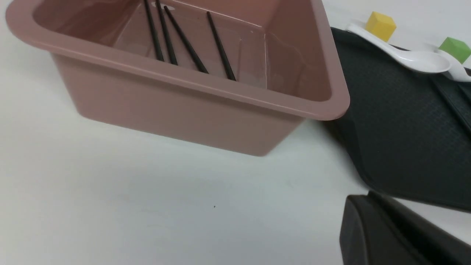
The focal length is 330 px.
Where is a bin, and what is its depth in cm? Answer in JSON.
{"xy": [220, 90], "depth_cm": 20.5}
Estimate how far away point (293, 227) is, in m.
0.265
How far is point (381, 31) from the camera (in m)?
0.561
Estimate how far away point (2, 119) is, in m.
0.254
